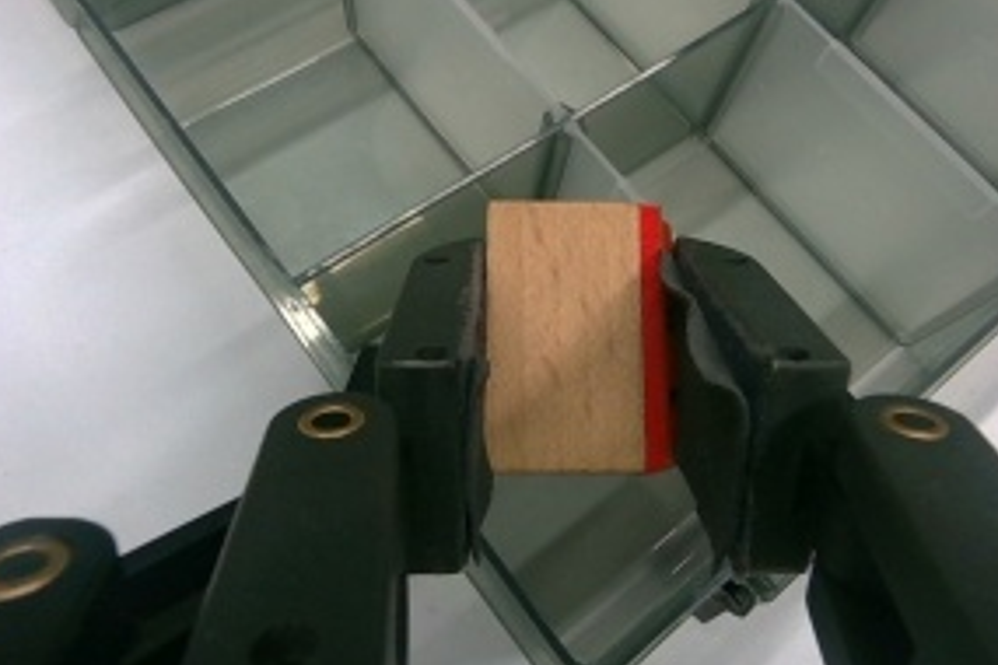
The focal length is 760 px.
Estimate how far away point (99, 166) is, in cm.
15.1
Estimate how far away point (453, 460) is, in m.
0.072
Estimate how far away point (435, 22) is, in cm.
13.0
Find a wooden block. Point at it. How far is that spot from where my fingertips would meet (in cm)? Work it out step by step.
Where the fingertips would meet: pixel (593, 349), depth ≈ 11.2 cm
Wooden block: pixel (572, 292), depth ≈ 9.1 cm
Ahead = object depth − fingertip depth = 9.1 − 11.2 = -2.1 cm
Right of the fingertips ≈ -0.4 cm
Down from the fingertips ≈ -0.7 cm
Distance = √(ahead² + right² + down²) = √((-2.1)² + (-0.4)² + (-0.7)²) = 2.2 cm
